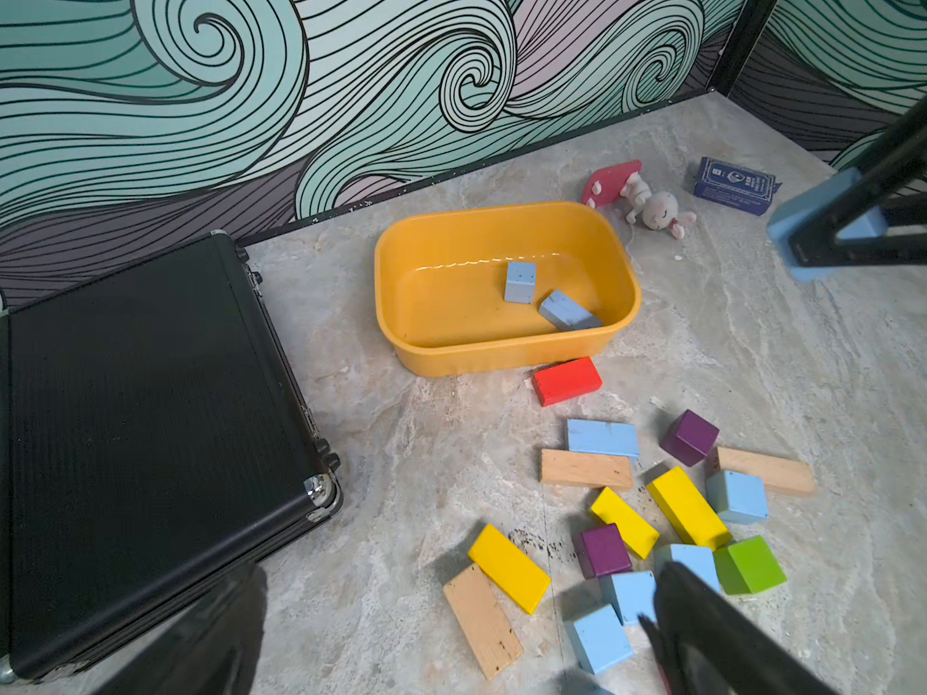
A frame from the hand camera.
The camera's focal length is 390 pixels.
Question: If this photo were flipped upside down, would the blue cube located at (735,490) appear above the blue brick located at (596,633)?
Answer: No.

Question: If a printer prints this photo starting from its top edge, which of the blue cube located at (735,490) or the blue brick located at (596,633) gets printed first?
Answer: The blue cube.

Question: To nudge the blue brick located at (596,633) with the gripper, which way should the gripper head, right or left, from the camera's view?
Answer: Right.

